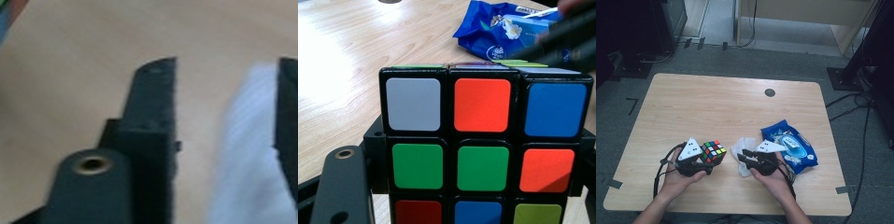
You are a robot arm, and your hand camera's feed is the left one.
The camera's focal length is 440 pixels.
does the camera sit more than 13 inches from the spot at [212, 7]
(Y/N)
N
does the camera sit more than 4 inches from the spot at [238, 117]
(Y/N)
Y
does the camera sit more than 5.8 inches from the spot at [222, 17]
(Y/N)
Y
does the camera sit more than 4 inches from the spot at [240, 65]
(Y/N)
Y
does the camera sit more than 10 inches from the spot at [234, 152]
(Y/N)
N
does the camera sit more than 4 inches from the spot at [254, 59]
(Y/N)
Y
